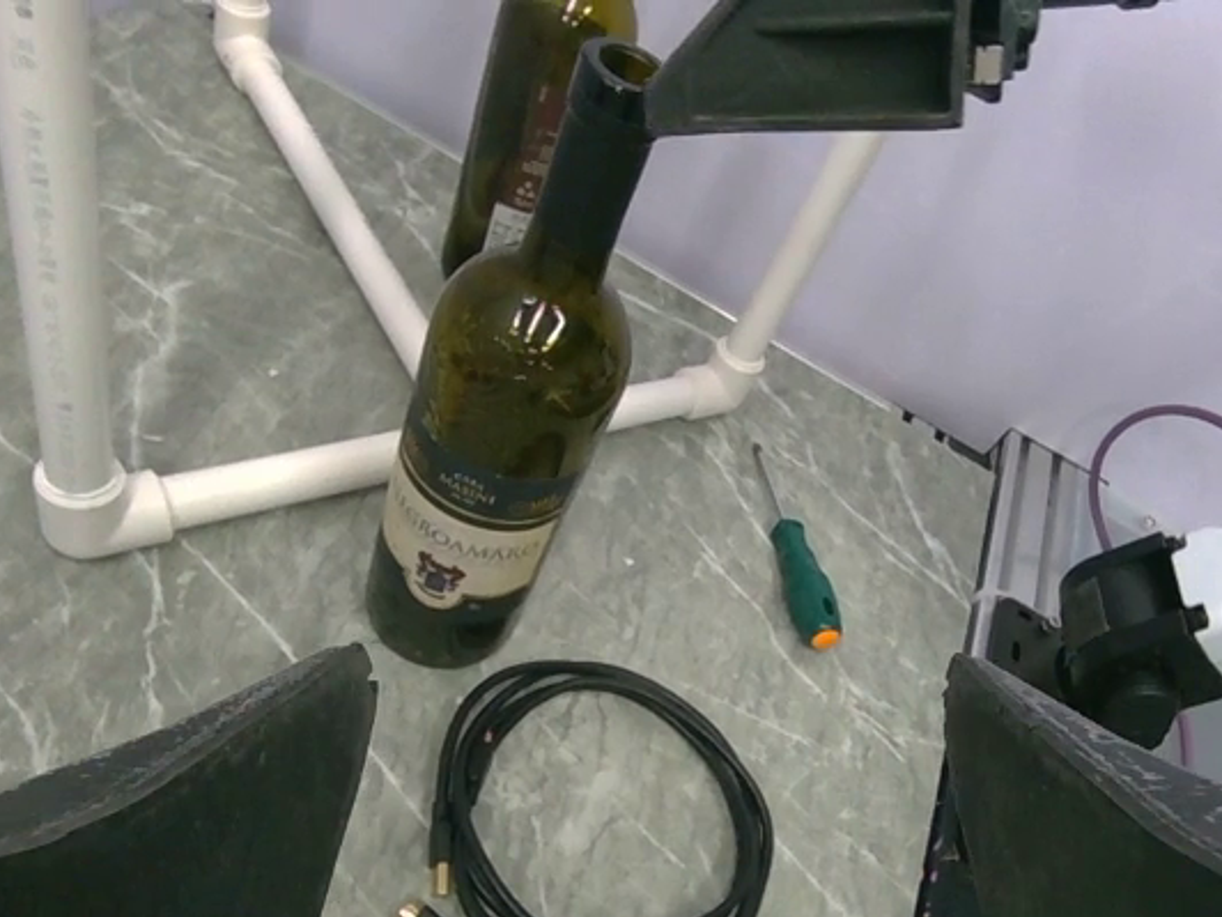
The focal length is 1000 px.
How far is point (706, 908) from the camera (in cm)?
45.7
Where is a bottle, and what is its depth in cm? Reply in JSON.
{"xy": [524, 355], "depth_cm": 33.3}
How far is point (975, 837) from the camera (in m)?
0.133
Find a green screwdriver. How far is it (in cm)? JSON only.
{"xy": [802, 580], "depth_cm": 57.6}
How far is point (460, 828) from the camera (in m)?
0.415
